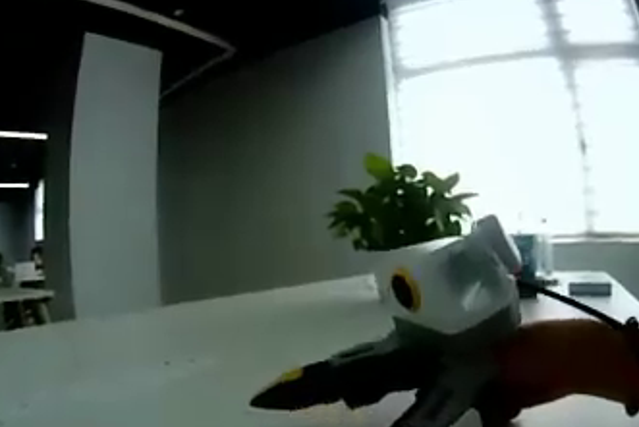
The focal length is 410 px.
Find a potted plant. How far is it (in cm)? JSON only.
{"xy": [410, 209], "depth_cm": 93.1}
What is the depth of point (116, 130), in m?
2.359
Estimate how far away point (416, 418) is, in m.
0.188
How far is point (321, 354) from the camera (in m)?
0.539
